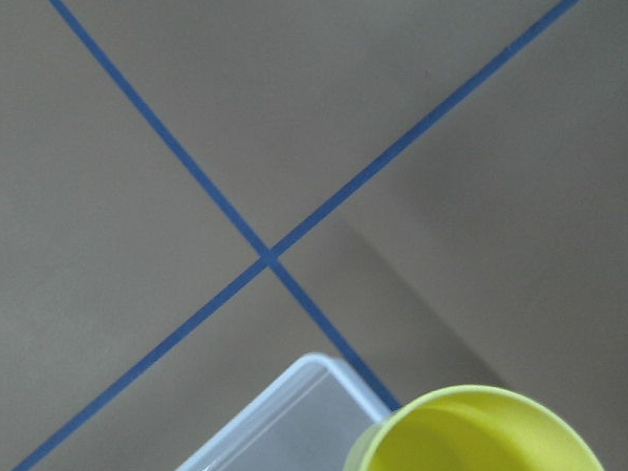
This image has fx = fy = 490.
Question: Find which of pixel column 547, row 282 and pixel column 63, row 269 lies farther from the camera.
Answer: pixel column 63, row 269

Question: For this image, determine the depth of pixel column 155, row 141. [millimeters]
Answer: 441

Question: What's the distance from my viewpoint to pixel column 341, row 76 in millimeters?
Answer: 422

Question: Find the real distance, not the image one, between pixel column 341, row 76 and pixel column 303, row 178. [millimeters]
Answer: 96

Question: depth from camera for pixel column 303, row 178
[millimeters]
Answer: 413

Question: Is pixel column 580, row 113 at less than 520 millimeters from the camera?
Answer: yes

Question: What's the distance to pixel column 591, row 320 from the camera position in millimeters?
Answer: 359

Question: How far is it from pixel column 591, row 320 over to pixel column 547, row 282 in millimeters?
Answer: 40

